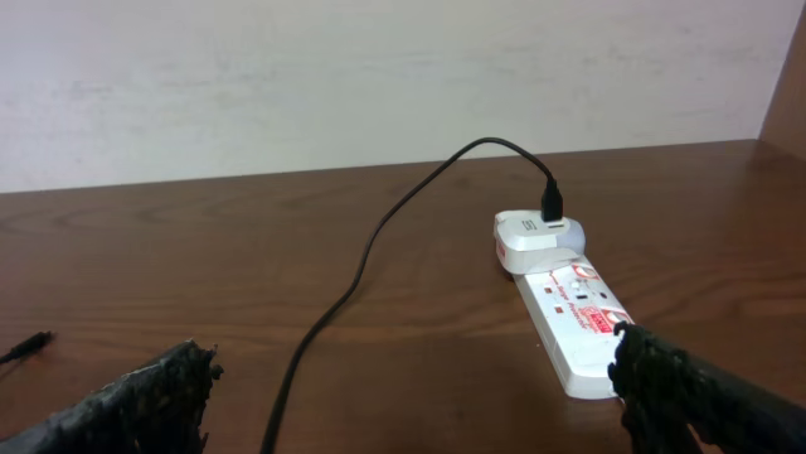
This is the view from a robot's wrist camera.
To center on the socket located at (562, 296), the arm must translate right.
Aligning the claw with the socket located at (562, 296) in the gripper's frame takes 12.3 cm to the right and 10.7 cm down.
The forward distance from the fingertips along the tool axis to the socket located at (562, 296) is 18.8 cm.
